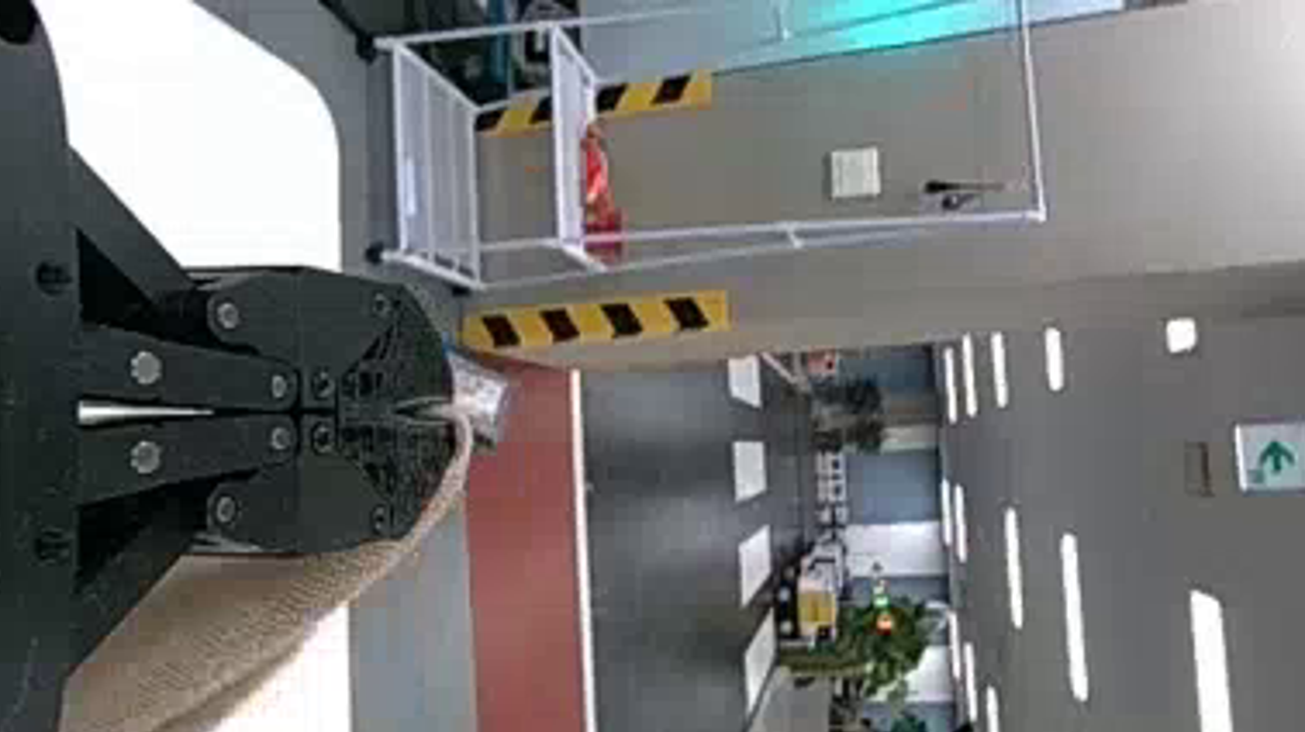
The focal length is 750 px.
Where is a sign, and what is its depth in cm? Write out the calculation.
Position in the image: (1275, 443)
Opposite edges: (1277, 422), (1277, 492)
Span in the image = 492 - 422 = 70 px
Real span ≈ 23.7 cm
Distance = focal length * real span / span in the image = 750 * 23.7 / 70 = 253.9 cm
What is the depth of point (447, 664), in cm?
201.9
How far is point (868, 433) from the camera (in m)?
12.93
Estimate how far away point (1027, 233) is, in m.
1.86
